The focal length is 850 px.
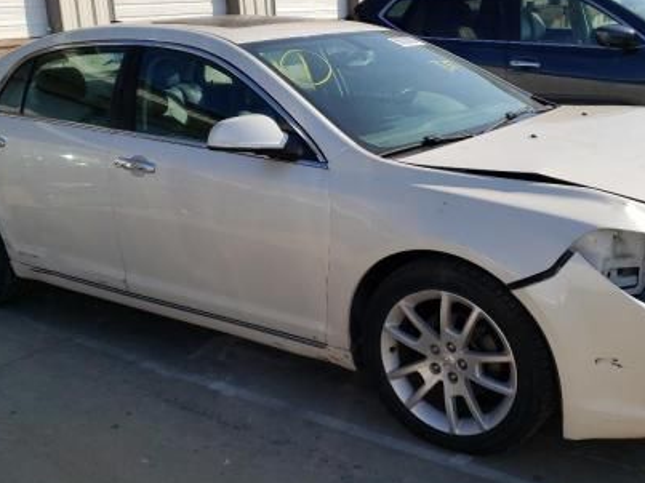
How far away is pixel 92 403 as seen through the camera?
375 cm

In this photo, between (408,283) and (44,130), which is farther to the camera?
(44,130)

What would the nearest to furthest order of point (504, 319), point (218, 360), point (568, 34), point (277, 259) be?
point (504, 319), point (277, 259), point (218, 360), point (568, 34)

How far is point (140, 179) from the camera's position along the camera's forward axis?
12.5 feet

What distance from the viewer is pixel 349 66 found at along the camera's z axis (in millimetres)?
3852

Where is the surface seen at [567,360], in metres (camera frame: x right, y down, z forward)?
(0.80, 0.39, 2.75)

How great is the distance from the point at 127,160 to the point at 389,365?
1537 mm

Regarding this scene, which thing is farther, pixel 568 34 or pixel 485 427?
pixel 568 34

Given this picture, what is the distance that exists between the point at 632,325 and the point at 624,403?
276mm

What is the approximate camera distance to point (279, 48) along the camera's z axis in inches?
148

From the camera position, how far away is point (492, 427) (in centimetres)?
300

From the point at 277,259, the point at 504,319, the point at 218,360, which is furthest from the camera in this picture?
the point at 218,360

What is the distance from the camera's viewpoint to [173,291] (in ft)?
12.7

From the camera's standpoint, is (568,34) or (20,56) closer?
(20,56)

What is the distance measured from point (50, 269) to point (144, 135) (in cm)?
104

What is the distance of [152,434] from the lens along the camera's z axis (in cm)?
347

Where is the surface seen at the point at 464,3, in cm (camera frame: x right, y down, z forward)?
(122, -204, 719)

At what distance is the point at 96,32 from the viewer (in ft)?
14.0

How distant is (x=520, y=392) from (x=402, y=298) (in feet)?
1.76

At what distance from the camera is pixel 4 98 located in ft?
15.3

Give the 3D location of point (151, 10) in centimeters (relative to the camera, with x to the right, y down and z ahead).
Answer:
(-243, -329, 1214)

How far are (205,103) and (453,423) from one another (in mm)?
1725

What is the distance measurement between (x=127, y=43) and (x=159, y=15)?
28.5ft
